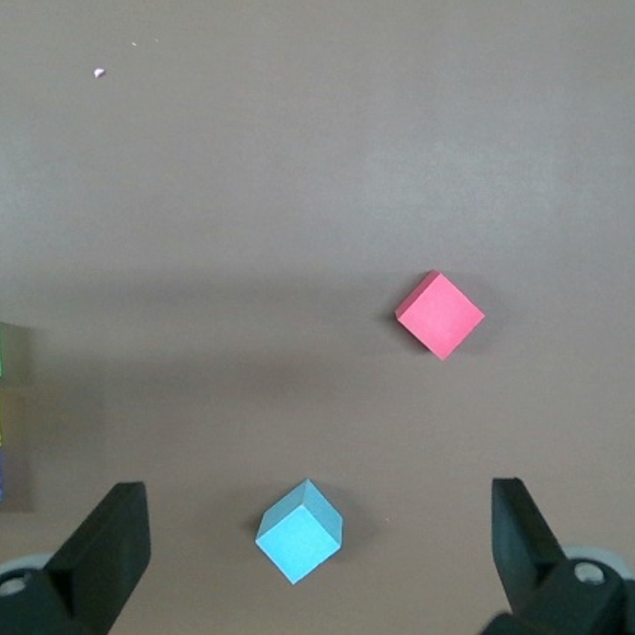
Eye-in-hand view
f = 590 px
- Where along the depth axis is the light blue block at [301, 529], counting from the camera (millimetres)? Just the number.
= 563
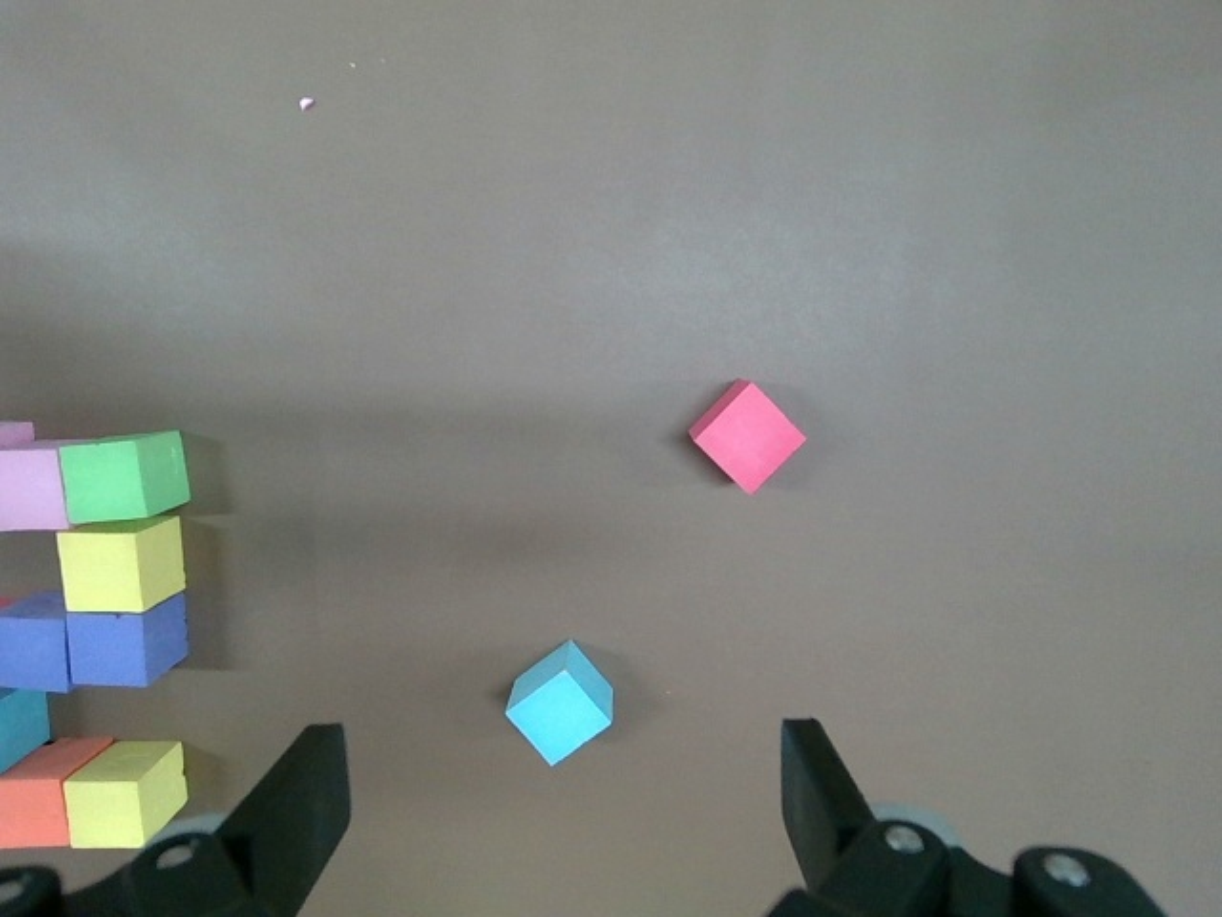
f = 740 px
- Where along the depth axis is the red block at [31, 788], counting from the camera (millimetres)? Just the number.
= 580
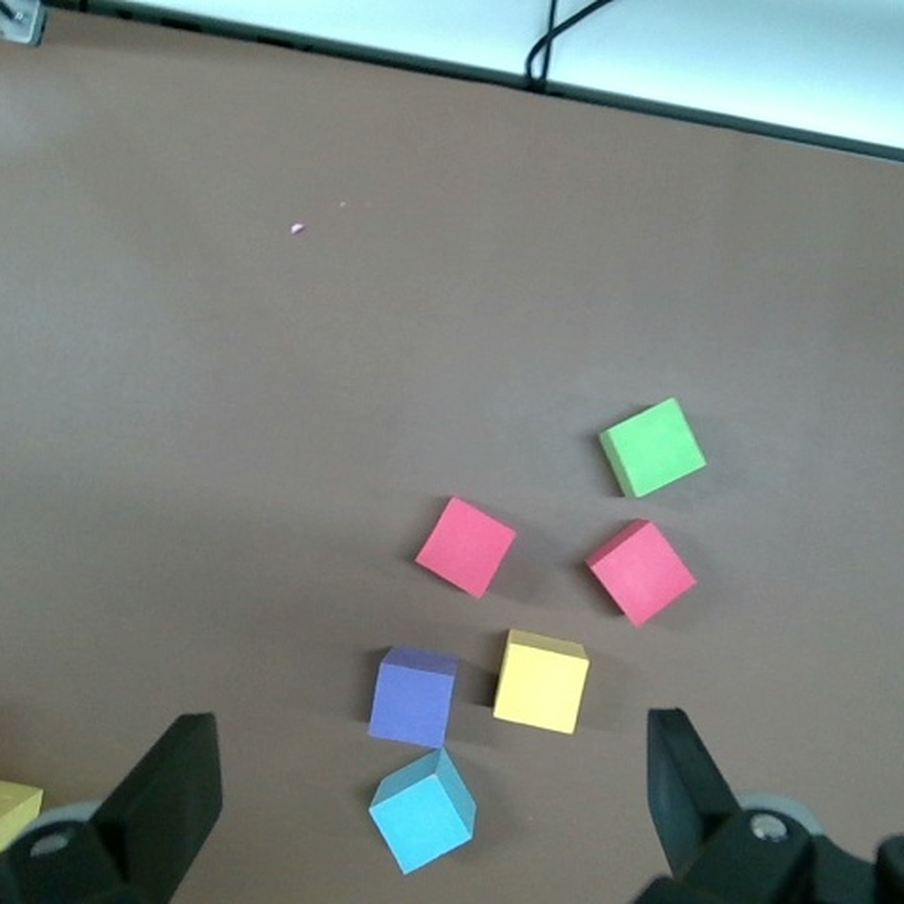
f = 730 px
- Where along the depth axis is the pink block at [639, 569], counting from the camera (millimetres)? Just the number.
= 568
